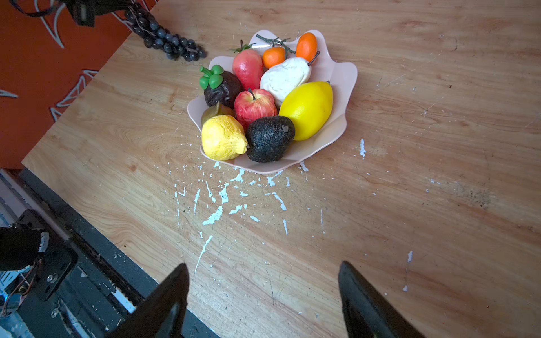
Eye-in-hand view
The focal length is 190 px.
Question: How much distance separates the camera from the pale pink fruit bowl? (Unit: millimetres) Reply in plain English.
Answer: Along the camera's viewing axis, the pale pink fruit bowl is 265 millimetres out.

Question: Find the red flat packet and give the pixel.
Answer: The camera can't see the red flat packet from here.

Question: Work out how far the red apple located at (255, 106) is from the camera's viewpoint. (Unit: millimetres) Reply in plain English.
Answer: The camera depth at the red apple located at (255, 106) is 269 millimetres.

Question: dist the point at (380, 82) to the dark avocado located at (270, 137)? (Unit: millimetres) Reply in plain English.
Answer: The straight-line distance between the point at (380, 82) and the dark avocado located at (270, 137) is 235 millimetres.

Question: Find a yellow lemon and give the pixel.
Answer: (307, 108)

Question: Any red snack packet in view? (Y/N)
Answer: N

